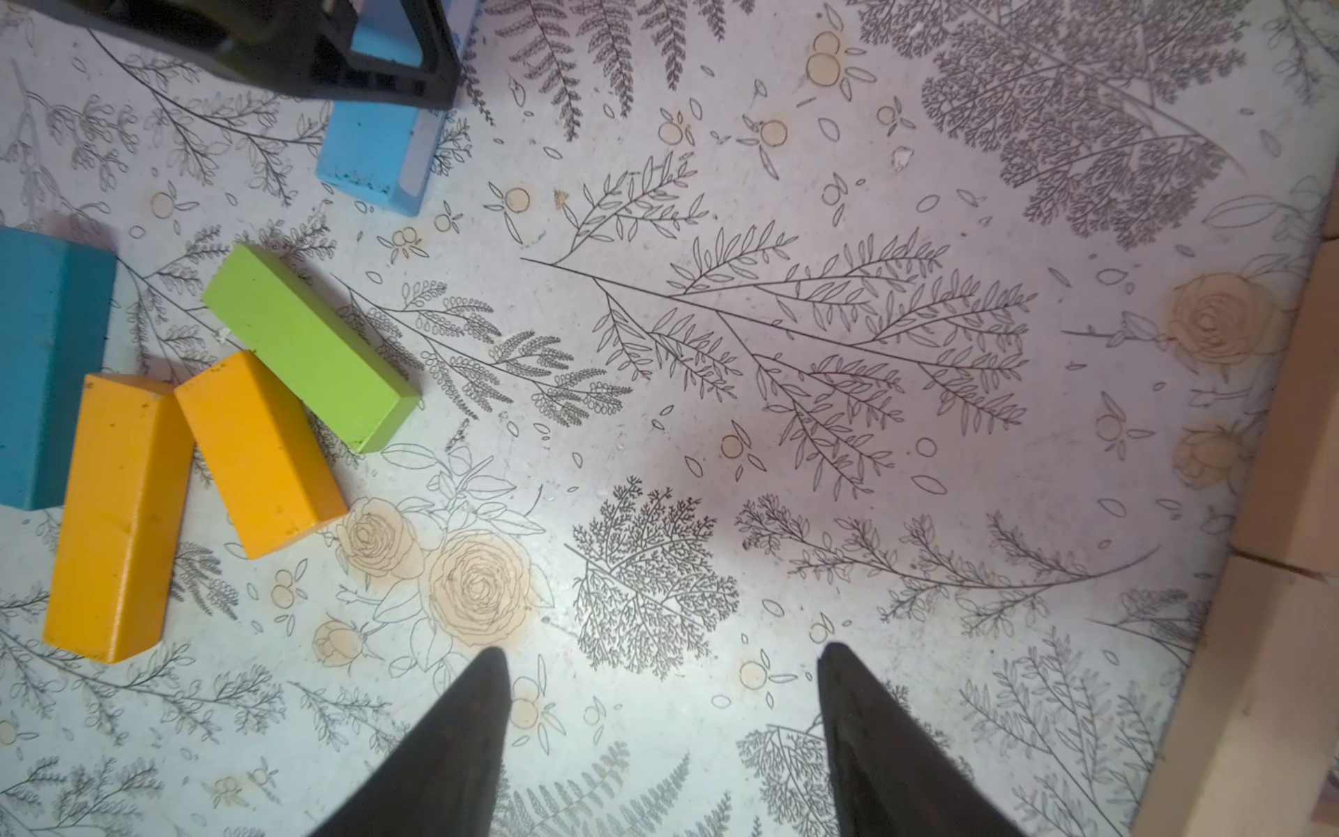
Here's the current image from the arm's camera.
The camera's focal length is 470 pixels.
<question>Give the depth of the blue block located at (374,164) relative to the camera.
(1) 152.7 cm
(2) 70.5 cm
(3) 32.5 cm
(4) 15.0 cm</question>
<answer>4</answer>
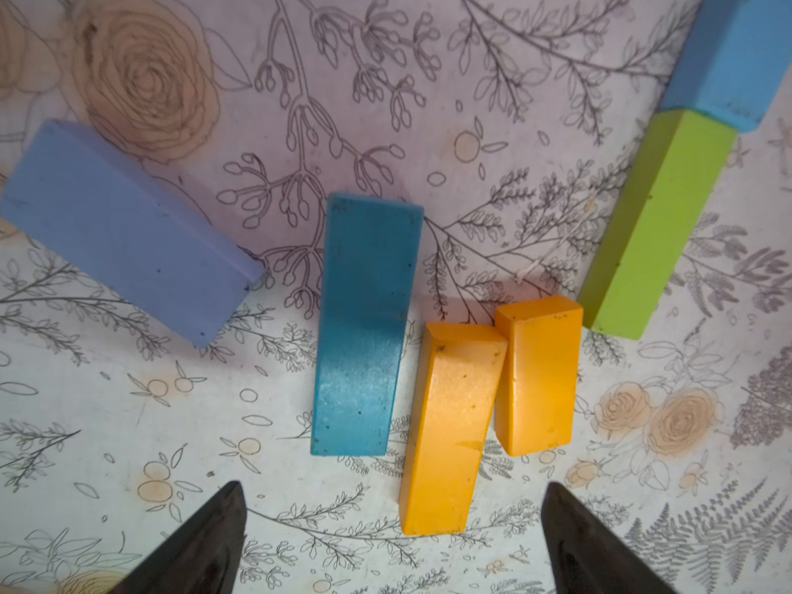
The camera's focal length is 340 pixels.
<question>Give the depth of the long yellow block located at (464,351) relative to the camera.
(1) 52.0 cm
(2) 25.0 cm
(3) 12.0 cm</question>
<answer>3</answer>
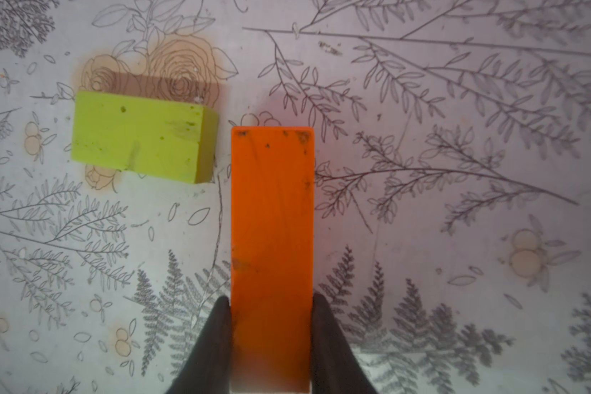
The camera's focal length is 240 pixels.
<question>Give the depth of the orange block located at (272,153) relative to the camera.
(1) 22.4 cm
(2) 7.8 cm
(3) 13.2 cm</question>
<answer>2</answer>
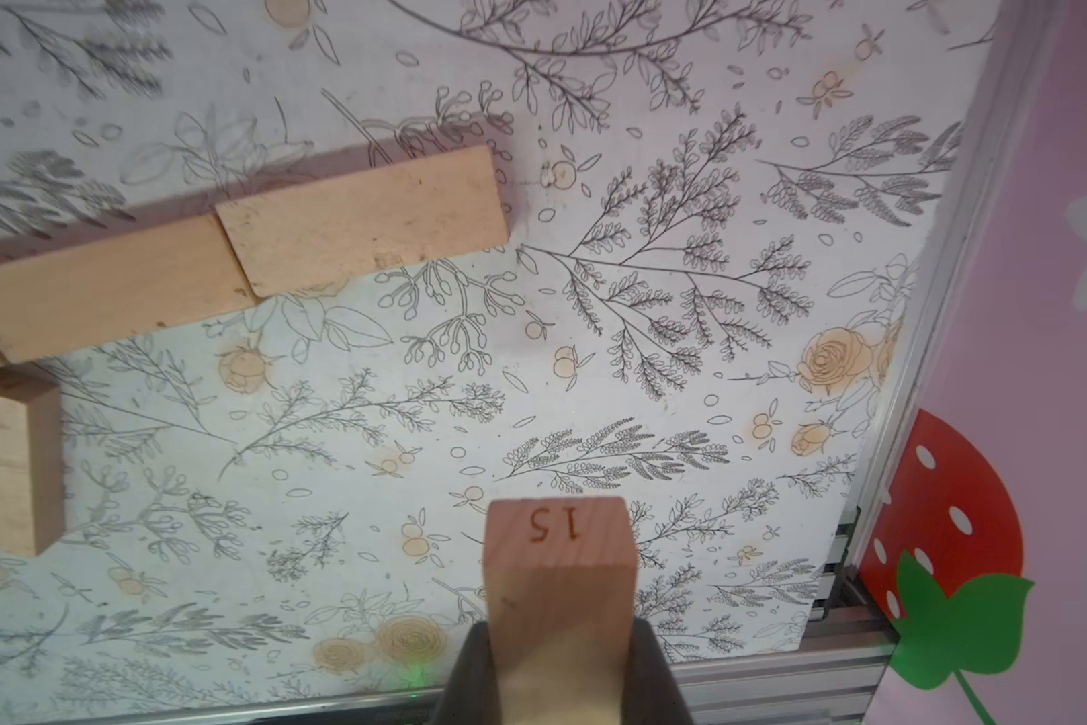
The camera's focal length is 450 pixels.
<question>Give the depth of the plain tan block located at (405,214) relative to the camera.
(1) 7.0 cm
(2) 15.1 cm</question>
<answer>2</answer>
